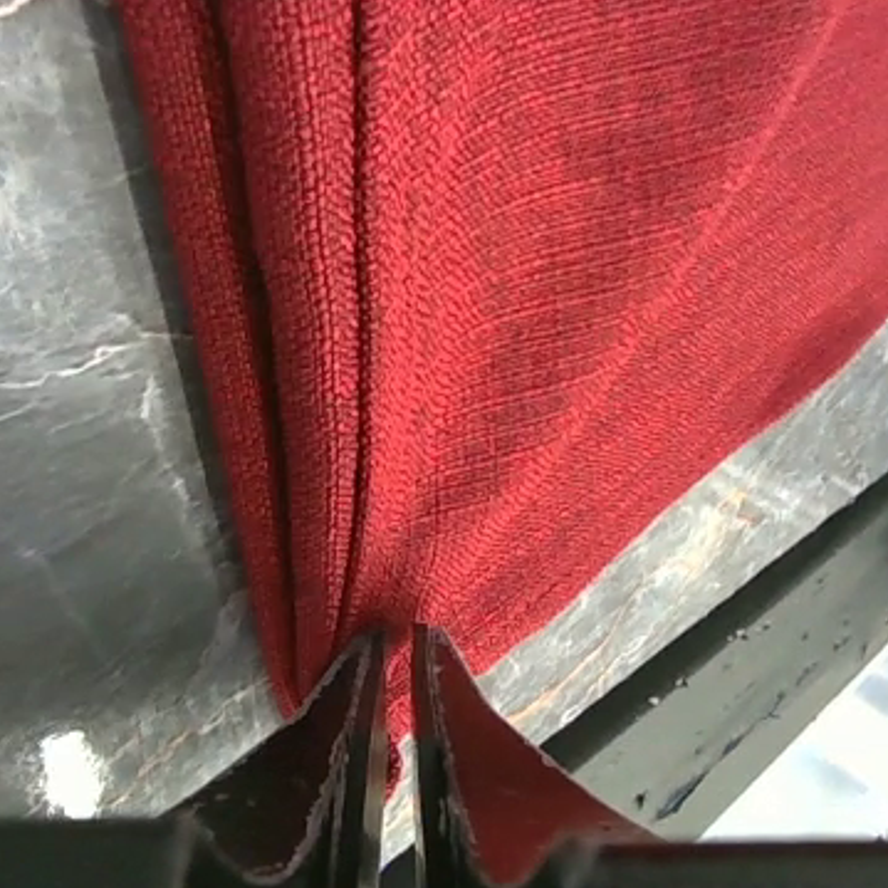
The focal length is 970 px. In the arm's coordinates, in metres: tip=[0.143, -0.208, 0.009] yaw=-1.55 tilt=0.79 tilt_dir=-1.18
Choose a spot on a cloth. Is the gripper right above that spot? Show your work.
Cloth: pixel (535, 211)
Spot straight below the gripper: (388, 648)
Error right in the image ≈ 0.028 m
Error up in the image ≈ 0.061 m
Image right, in the arm's axes = (cos(yaw), sin(yaw)) = (cos(-1.55), sin(-1.55)) = (0.021, -1.000)
Image up, in the arm's axes = (-sin(yaw), cos(yaw)) = (1.000, 0.021)
Move = error right × image right + error up × image up = 0.028 × (0.021, -1.000) + 0.061 × (1.000, 0.021) = (0.062, -0.027) m
Target = tip + move = (0.143, -0.208) + (0.062, -0.027) = (0.205, -0.235) m
Length of the move = √(0.062² + (-0.027)²) = 0.068 m
Lined up (within 0.02 m)? 0.068 ≥ 0.02, so no
